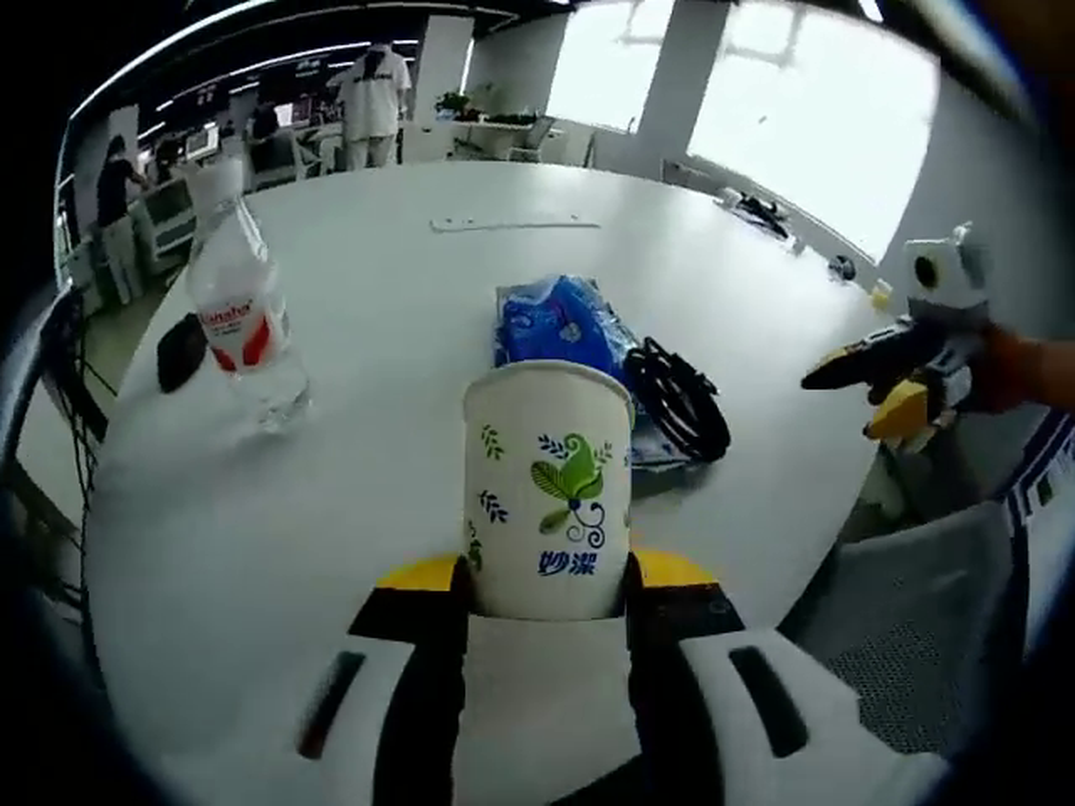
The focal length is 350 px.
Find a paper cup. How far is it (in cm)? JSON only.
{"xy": [546, 487], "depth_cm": 9.7}
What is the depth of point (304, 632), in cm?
12.1
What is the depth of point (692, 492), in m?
0.226
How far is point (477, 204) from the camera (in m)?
0.558
